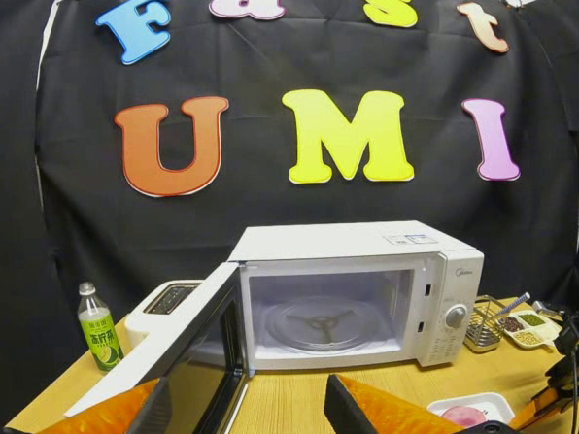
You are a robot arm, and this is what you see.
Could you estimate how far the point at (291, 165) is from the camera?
30.1 inches

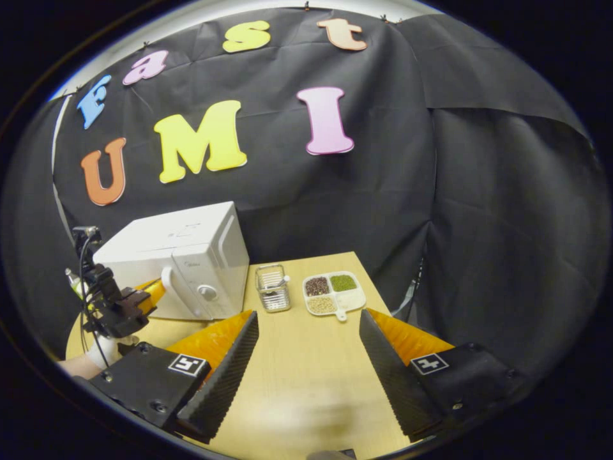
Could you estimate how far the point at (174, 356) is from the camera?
2.3 inches

